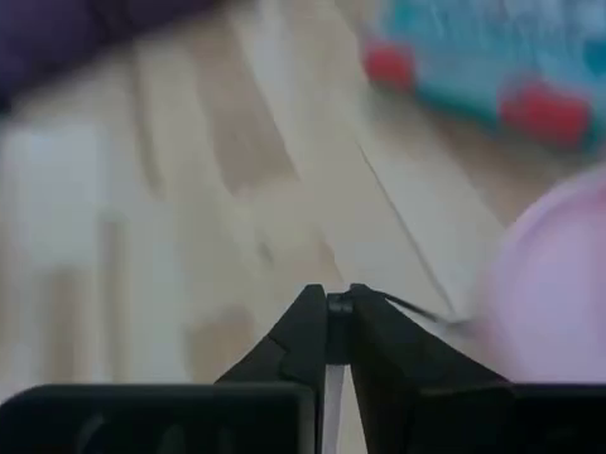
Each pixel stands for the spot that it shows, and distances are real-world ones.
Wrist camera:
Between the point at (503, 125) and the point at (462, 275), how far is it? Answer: around 10.6 cm
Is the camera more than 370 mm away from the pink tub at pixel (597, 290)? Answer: no
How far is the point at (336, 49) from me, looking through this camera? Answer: around 33.8 cm
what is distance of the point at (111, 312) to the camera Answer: around 23.0 cm
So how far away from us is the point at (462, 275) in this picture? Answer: around 20.2 cm
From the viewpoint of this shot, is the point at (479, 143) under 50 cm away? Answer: yes
